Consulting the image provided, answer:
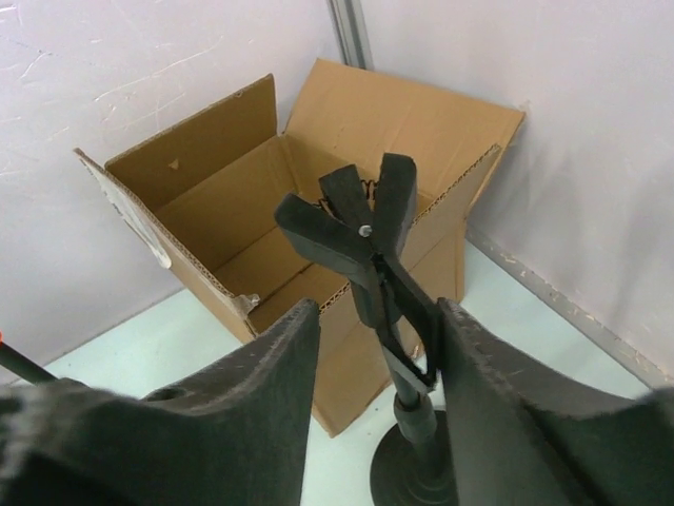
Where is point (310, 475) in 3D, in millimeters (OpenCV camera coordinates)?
(-23, 197, 402)

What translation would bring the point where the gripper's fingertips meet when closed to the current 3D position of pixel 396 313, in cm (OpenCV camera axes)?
(0.4, 0.0, -1.6)

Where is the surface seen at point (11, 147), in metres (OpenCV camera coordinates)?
(-0.331, -0.108, 0.491)

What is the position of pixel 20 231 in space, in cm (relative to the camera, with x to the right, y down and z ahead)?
(-35.5, -2.4, 54.2)

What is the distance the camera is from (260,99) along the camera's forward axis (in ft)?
1.66

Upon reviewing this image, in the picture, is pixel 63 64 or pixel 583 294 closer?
pixel 583 294

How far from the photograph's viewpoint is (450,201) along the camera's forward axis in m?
0.31

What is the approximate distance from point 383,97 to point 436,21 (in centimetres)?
8.9

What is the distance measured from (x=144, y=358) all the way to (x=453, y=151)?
416mm

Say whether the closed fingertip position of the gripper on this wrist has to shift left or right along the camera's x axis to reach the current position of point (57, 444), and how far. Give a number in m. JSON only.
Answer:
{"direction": "left", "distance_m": 0.035}

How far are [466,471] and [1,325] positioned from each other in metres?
0.66

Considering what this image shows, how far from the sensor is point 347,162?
504mm

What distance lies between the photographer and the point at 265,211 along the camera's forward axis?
61.1cm

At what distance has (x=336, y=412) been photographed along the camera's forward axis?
1.281ft

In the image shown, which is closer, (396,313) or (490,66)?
(396,313)

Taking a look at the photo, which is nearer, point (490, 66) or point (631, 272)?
point (631, 272)

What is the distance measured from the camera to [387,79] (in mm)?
478

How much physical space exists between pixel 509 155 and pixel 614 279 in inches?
5.95

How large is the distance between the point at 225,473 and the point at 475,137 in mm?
393

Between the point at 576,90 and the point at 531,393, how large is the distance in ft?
1.07

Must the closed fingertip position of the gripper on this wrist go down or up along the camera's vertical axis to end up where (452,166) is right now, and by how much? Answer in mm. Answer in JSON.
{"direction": "up", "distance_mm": 99}

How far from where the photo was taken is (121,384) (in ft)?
1.73

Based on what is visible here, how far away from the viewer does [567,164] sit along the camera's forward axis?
36.8 cm

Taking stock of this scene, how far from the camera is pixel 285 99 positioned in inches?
23.48

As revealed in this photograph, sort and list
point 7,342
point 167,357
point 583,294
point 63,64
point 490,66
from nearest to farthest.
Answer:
point 490,66, point 583,294, point 63,64, point 167,357, point 7,342

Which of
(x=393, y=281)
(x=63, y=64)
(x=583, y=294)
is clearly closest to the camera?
(x=393, y=281)

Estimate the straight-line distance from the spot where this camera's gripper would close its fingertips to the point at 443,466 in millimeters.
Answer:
269
